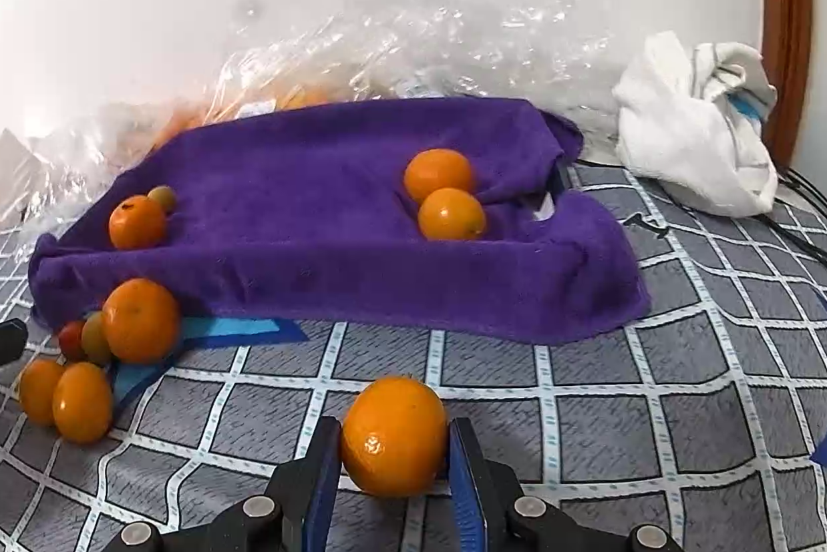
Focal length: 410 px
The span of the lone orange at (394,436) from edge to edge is 2.9 cm.
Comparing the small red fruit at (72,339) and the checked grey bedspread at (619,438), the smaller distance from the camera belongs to the checked grey bedspread.
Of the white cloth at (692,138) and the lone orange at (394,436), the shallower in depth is the lone orange.
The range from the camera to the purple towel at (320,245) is 16.2 cm.
